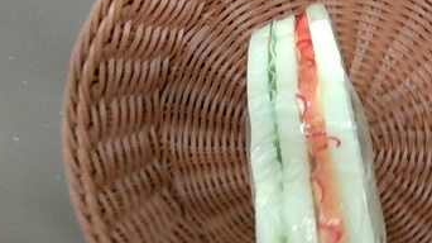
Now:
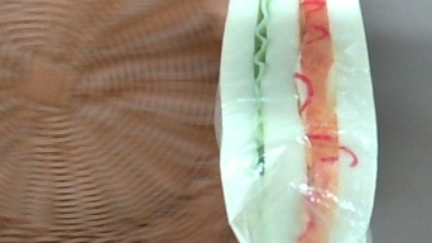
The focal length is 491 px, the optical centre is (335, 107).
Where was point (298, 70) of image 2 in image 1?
moved
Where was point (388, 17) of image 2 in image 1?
out of view
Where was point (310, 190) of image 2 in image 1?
moved
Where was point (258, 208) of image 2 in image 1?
moved
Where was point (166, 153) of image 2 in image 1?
[409, 238]
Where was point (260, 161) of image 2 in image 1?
moved
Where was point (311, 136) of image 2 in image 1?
moved
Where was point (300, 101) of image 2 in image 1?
moved
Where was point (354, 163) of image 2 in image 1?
moved
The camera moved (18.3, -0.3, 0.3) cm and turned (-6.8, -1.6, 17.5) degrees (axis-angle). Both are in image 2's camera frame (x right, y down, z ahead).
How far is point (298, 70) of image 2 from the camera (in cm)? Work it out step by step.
In image 1: it moved, so can't triangulate
Depth by eye ≈ 15.5 cm
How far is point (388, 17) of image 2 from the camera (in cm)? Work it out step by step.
In image 1: out of view, so can't triangulate
Depth by eye ≈ 30.5 cm
